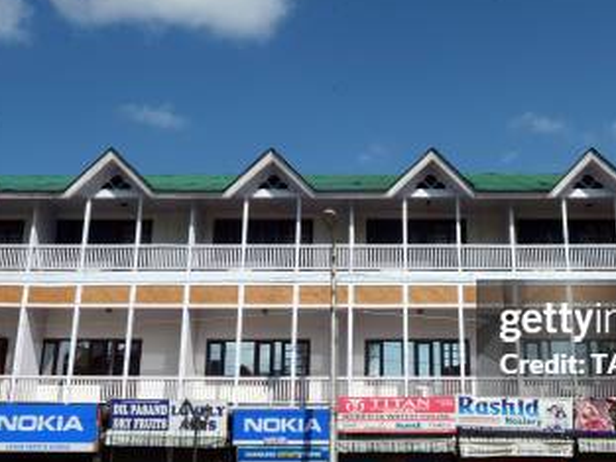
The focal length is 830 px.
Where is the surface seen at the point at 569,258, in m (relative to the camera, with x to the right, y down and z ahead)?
(8.19, 0.87, 25.50)

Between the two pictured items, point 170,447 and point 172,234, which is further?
point 172,234

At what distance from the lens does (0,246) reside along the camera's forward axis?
89.8 feet

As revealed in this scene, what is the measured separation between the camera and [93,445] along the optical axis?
23.8 m

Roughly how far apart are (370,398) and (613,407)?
21.8 feet

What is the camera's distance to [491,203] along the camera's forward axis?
2750cm

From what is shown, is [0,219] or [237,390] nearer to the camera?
[237,390]

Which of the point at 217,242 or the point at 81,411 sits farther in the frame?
the point at 217,242

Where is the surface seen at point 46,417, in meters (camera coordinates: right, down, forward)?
(-7.30, 5.23, 24.06)

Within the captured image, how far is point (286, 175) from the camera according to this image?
26.9 m

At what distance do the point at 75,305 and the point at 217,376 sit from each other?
4912 millimetres

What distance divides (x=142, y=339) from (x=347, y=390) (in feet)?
23.0

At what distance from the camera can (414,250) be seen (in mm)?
26513

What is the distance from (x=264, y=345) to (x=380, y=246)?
4.89 m

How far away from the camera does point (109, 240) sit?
28955mm

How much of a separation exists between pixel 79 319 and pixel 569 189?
1645 centimetres

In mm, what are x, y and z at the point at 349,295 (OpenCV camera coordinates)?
(1295, 2005, 25711)

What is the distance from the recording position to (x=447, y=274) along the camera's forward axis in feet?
83.8

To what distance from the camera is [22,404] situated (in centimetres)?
2421

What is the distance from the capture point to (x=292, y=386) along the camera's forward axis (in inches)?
967

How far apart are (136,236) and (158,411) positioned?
6082mm
